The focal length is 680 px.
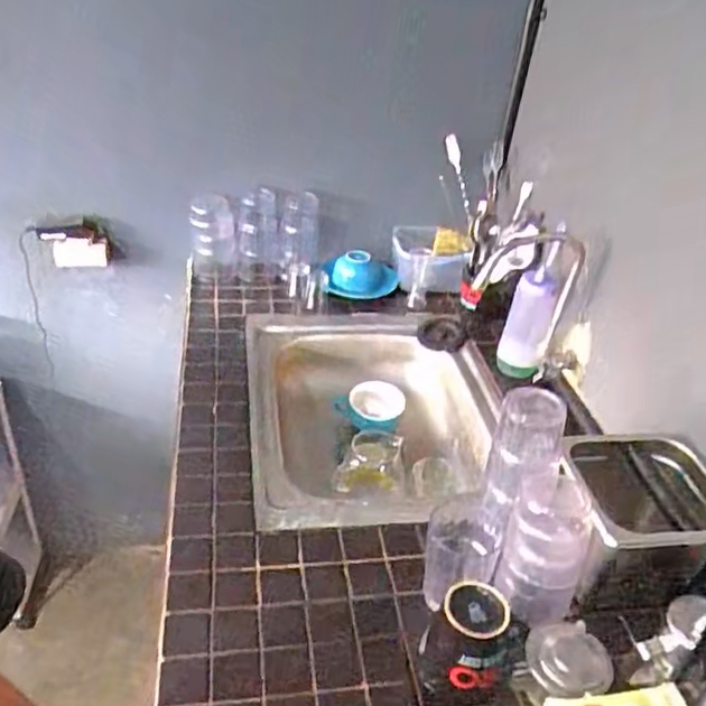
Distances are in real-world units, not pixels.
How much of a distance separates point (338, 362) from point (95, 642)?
3.090 ft

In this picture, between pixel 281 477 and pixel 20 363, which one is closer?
pixel 281 477

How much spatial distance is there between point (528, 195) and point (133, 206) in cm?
78.2

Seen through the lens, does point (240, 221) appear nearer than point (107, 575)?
Yes

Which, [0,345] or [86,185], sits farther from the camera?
[0,345]

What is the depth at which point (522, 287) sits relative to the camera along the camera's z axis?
3.573ft

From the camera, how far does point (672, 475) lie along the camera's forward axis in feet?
2.663

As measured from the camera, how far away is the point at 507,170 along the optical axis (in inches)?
51.23

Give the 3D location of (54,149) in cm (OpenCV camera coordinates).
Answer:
(-55.3, -37.6, 125.0)

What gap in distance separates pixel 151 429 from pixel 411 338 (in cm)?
74.5

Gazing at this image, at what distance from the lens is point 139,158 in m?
1.282

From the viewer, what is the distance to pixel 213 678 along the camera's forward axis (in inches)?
26.21

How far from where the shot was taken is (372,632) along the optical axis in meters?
0.730

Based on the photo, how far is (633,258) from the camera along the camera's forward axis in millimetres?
942

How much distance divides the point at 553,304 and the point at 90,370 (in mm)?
1038

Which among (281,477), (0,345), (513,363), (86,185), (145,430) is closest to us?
(281,477)

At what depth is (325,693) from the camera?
668 millimetres

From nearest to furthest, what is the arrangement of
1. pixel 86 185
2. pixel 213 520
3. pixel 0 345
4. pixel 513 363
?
pixel 213 520 → pixel 513 363 → pixel 86 185 → pixel 0 345

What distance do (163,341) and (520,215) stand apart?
2.656 feet

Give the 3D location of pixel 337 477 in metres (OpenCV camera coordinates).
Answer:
(-0.024, 0.195, 1.052)

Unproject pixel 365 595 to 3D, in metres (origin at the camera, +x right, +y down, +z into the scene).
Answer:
(0.015, 0.277, 0.772)

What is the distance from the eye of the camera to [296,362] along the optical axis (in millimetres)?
1250

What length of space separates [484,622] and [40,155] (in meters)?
1.128
